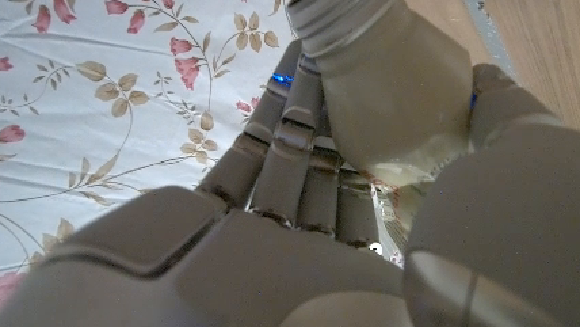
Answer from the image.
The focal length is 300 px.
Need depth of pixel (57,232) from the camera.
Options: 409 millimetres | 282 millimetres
409 millimetres
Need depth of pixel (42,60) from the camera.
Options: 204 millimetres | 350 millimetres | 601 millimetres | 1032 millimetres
350 millimetres
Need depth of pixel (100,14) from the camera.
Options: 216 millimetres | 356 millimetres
356 millimetres
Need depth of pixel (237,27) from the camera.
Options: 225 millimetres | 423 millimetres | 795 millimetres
423 millimetres
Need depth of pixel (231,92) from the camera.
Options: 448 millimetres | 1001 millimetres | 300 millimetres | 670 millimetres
448 millimetres
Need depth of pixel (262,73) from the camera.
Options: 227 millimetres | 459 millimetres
459 millimetres
